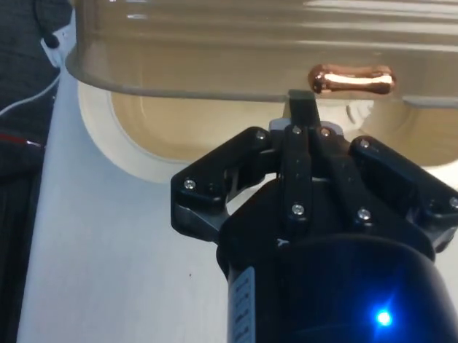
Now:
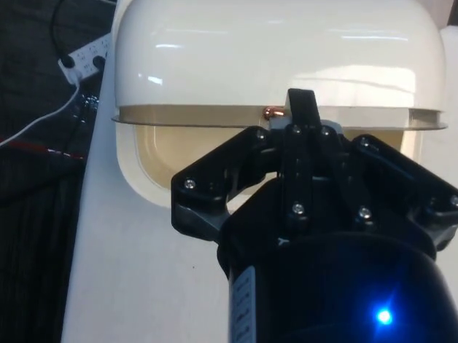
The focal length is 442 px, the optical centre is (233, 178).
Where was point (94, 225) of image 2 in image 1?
[58, 216]
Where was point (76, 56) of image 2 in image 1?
[61, 35]
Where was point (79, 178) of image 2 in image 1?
hidden
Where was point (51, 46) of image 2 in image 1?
[33, 24]
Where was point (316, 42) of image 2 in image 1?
out of view
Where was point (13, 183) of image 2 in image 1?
out of view
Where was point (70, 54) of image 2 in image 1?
[54, 33]
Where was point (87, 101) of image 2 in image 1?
hidden
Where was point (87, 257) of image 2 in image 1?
[48, 259]
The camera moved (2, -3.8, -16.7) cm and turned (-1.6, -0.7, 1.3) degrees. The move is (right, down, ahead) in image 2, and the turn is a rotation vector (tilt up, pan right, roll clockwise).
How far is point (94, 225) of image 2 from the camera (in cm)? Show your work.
In image 1: (58, 216)
Lens distortion: small
Without the rotation = (58, 216) rotated by (1.6, 0.7, -1.3) degrees = (65, 207)
Parallax in x = 65 − 94 = -29 px
Pixels from centre = 65 − 233 = -168 px
Depth = (focal length × move right − pixels from centre × move ahead) / parallax = (442 × 2 − (-168) × (-16.7)) / (-29) = (884 − 2805.6) / (-29) = -1921.6 / (-29) = 66.3 cm
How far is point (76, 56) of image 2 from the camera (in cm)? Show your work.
In image 1: (61, 35)
Lens distortion: small
Without the rotation = (61, 35) rotated by (1.6, 0.7, -1.3) degrees = (62, 26)
Parallax in y = 26 − 56 = -30 px
Pixels from centre = 26 − 178 = -152 px
Depth = (focal length × move down − pixels from centre × move ahead) / parallax = (442 × (-3.8) − (-152) × (-16.7)) / (-30) = (-1679.6 − 2538.4) / (-30) = -4218 / (-30) = 140.6 cm
